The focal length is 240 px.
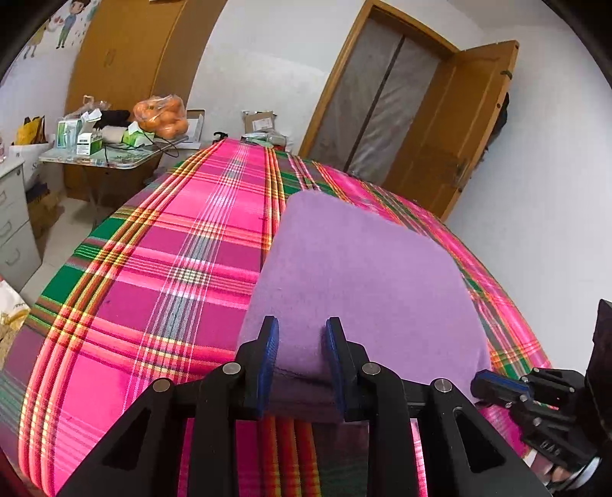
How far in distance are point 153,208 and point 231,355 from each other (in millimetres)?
184

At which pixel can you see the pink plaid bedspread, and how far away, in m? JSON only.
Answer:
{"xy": [153, 267], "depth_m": 0.156}

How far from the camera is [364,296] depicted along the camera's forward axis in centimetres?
15.1

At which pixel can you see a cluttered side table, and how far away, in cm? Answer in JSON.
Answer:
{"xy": [115, 156], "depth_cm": 56.1}

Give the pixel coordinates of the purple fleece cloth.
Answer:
(363,275)

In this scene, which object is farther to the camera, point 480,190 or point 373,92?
point 373,92

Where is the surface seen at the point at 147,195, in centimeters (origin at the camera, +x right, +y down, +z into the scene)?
(-18.7, -8.0, 22.7)

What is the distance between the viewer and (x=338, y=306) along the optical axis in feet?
0.460

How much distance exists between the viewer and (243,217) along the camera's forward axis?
0.847ft

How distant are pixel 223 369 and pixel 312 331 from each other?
0.063 metres

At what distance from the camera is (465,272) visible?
410mm

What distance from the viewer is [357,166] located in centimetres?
197.5

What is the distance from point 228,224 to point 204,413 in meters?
0.209

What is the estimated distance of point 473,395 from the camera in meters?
0.134

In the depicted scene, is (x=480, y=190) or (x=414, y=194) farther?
(x=414, y=194)

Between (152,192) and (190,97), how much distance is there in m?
1.704

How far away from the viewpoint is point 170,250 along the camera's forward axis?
17.6 centimetres

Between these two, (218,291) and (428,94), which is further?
(428,94)

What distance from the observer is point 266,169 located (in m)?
0.434

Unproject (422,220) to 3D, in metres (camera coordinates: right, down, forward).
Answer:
(0.327, -0.118, 0.588)
